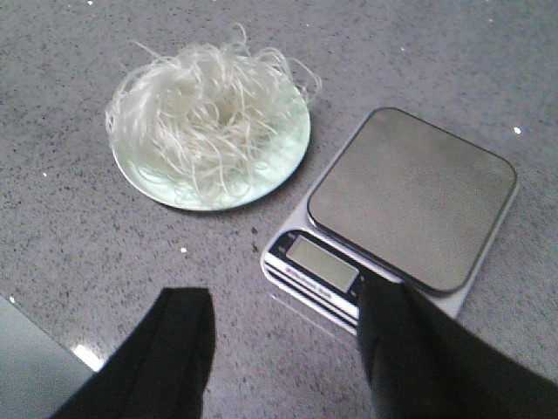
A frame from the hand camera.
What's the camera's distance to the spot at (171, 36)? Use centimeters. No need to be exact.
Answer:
48
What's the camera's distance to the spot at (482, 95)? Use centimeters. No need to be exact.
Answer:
45
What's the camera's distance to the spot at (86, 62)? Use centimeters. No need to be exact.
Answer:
46
